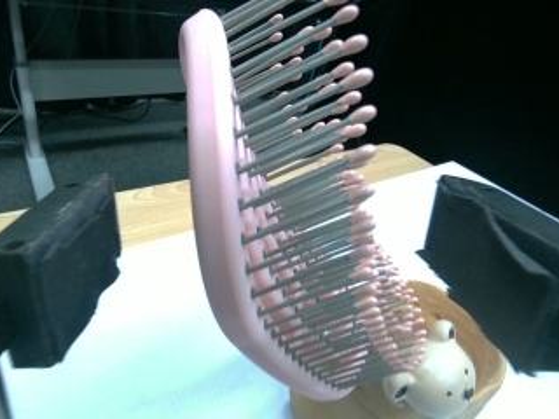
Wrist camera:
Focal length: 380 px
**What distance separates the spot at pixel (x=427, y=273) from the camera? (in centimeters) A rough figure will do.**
35 cm

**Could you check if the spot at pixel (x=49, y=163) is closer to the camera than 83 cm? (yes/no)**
no

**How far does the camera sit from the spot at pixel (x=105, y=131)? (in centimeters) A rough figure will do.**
173 cm

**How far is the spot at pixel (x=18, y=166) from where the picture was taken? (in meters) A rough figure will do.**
1.37 m

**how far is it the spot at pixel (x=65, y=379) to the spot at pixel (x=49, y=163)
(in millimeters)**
1504 mm

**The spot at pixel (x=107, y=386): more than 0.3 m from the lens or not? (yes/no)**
no

